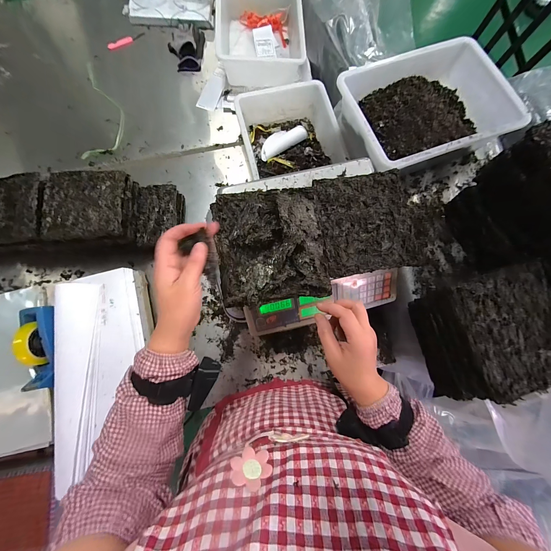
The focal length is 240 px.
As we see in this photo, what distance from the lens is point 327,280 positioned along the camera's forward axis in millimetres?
409

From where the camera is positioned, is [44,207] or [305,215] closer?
[305,215]

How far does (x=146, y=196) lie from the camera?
68.7 centimetres

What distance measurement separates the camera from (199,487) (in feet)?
0.750

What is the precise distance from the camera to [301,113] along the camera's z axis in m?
0.823

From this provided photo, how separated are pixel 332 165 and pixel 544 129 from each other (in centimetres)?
32.6

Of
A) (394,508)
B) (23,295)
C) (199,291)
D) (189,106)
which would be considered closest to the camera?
(394,508)

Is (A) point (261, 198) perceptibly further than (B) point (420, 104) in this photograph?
No

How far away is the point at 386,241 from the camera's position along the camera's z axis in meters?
0.461

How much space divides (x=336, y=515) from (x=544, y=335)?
0.463 metres

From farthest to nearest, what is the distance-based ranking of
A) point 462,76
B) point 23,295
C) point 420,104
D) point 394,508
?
point 23,295
point 462,76
point 420,104
point 394,508

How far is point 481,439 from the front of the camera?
74.7 cm

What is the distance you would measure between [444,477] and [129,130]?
1.148 m

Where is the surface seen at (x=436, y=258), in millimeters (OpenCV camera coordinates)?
(385, -42, 583)

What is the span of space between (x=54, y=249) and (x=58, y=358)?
30.9cm

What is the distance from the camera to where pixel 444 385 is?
0.499 meters

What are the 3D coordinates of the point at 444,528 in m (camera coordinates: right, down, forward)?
(0.135, 0.201, 0.194)

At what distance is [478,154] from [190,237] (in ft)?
2.477

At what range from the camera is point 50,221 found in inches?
23.72

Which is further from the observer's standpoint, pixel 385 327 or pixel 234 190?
pixel 385 327

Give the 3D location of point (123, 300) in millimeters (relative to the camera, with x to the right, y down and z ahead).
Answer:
(-409, 66, 657)

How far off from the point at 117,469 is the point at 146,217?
1.902 feet

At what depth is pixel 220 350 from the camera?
2.225ft
